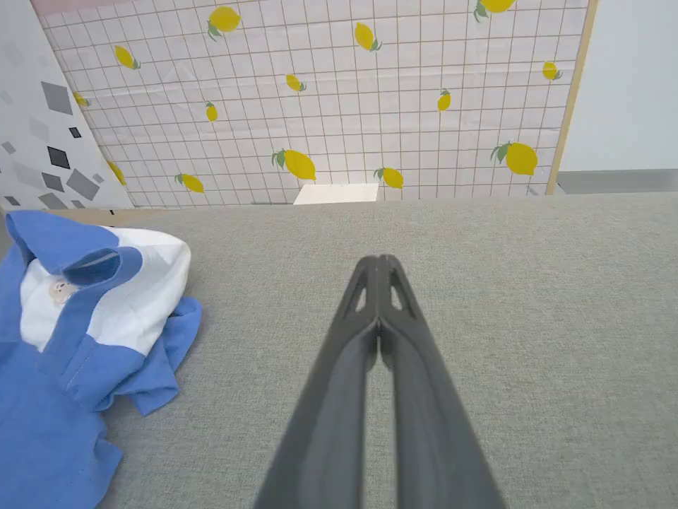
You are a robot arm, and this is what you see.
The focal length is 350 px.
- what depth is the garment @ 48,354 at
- 22.1 cm
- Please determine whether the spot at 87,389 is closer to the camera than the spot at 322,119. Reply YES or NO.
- YES
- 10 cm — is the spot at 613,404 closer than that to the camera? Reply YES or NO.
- NO
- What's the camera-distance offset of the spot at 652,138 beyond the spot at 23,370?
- 69.9 cm
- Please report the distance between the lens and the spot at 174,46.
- 83.7 cm
